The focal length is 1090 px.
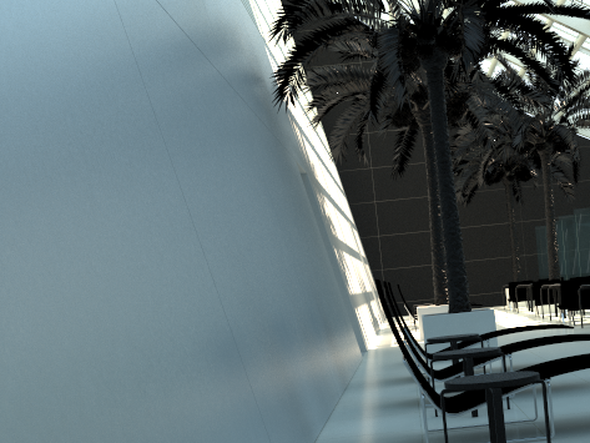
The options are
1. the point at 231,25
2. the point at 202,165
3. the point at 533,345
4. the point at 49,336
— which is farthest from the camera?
the point at 231,25

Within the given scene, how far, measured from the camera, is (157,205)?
545cm

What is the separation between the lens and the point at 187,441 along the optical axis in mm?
4296

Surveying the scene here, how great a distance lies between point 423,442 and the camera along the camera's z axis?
738 cm

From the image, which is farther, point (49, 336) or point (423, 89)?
point (423, 89)

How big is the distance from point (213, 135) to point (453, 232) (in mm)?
7418

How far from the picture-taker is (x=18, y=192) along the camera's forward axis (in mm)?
3430

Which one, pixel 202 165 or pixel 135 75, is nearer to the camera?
pixel 135 75

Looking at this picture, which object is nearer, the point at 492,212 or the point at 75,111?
the point at 75,111

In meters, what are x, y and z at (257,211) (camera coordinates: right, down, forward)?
(-0.31, -0.07, 9.67)

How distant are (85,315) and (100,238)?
0.59 m

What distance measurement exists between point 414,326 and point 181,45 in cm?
2032

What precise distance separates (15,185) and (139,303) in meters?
1.04

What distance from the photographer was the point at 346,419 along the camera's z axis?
9244mm

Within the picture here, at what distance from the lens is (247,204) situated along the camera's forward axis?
30.0 ft

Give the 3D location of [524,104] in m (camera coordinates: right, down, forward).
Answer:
(5.78, -2.94, 27.78)

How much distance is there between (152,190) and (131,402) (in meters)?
1.88

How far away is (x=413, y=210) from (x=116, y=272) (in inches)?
1425

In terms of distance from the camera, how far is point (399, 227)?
1577 inches

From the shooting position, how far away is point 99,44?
5.49 meters

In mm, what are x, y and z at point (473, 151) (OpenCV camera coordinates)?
(4508, -1763, 27864)

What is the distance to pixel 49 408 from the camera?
2971 millimetres

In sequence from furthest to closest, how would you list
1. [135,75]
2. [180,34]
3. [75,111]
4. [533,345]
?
[533,345]
[180,34]
[135,75]
[75,111]
